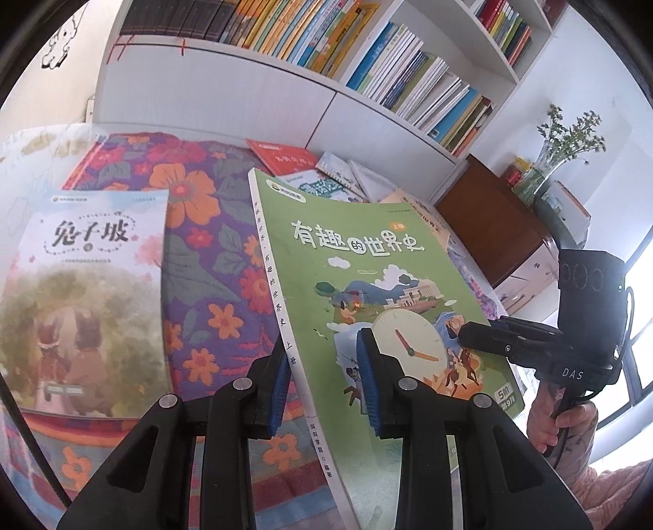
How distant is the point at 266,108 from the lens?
16.71 inches

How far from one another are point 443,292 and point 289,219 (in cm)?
13.0

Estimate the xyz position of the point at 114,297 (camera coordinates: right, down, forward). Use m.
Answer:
(-0.158, 0.019, 0.139)

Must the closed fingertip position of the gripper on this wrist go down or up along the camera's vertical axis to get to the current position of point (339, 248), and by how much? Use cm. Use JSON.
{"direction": "up", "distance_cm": 5.0}

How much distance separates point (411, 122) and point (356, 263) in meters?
0.634

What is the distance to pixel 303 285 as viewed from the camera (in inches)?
5.06

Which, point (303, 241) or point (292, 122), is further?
point (292, 122)

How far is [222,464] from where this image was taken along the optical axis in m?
0.044

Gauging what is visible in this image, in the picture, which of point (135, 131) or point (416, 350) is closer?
point (416, 350)

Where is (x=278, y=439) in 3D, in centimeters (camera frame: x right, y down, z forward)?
(-3.2, 11.9, 14.7)

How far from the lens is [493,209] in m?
0.622

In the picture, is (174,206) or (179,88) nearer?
(174,206)

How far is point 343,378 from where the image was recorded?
0.374ft

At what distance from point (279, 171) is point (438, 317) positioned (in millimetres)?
336

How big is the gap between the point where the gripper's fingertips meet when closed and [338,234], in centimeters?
7.6

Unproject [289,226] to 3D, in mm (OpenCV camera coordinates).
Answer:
(-20, -27, 148)

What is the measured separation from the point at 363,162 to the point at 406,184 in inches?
7.46

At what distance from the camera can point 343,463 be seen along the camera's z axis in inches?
3.29

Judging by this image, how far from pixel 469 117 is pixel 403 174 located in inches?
12.59

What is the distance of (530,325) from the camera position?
0.565 ft

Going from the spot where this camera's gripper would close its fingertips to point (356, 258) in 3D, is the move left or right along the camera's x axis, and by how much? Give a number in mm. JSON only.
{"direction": "right", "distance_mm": 22}

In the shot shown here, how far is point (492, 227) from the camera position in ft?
2.058

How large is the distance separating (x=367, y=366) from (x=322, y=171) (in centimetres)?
42.4

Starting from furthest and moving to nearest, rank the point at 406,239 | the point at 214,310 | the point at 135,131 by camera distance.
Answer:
the point at 135,131 > the point at 406,239 > the point at 214,310

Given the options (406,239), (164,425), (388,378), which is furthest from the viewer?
(406,239)

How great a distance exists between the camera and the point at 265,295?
8.98 inches

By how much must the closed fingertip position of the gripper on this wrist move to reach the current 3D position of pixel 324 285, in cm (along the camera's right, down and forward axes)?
(0.0, -2.7, 0.8)
